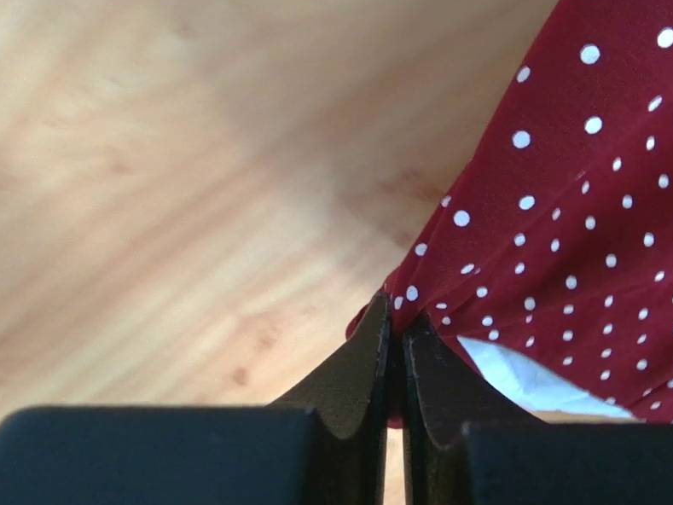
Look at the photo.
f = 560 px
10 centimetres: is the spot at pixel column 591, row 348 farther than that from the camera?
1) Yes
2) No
1
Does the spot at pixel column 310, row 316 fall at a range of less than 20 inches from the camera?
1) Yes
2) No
1
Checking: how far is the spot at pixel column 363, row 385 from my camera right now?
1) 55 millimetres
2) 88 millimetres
2
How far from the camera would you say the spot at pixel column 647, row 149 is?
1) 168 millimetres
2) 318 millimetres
1
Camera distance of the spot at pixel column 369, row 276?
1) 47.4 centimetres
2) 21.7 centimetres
2
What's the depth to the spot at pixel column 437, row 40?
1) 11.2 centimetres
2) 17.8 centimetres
2
